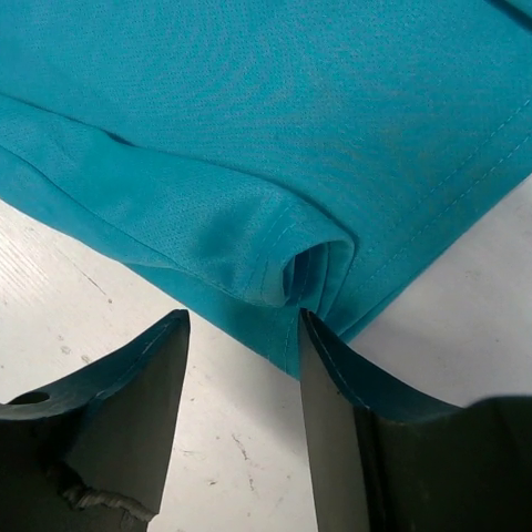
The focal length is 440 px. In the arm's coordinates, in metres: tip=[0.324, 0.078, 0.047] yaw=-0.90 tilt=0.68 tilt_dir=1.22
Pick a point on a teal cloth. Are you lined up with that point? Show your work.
Teal cloth: at (274, 155)
Spot straight below the gripper: (254, 309)
Gap right in the picture ~ -0.004 m
Gap up in the picture ~ 0.053 m
Picture right, in the arm's axes = (cos(yaw), sin(yaw)) = (cos(-0.90), sin(-0.90)) = (0.622, -0.783)
Picture up, in the arm's axes = (-sin(yaw), cos(yaw)) = (0.783, 0.622)
Move = gap right * picture right + gap up * picture up = -0.004 * (0.622, -0.783) + 0.053 * (0.783, 0.622) = (0.039, 0.036) m
Goal = tip + move = (0.324, 0.078) + (0.039, 0.036) = (0.363, 0.114) m
Length of the move = sqrt(0.039**2 + 0.036**2) = 0.053 m
Lined up (within 0.02 m)? 0.053 >= 0.02, so no
